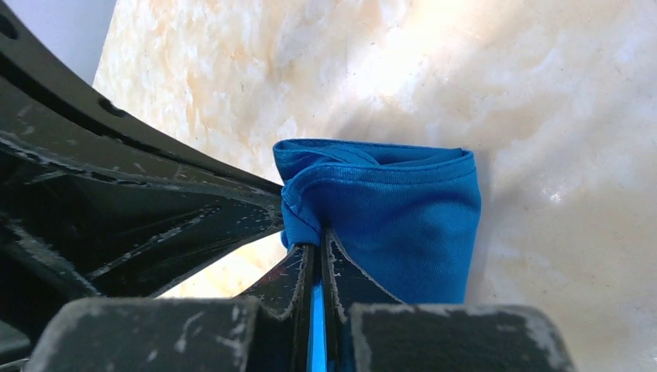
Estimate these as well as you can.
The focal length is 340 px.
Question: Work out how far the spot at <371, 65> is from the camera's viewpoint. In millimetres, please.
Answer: 159 millimetres

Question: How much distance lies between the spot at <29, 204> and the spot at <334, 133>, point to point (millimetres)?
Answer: 123 millimetres

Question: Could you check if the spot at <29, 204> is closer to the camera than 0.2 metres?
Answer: yes

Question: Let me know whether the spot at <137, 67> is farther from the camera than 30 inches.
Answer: no

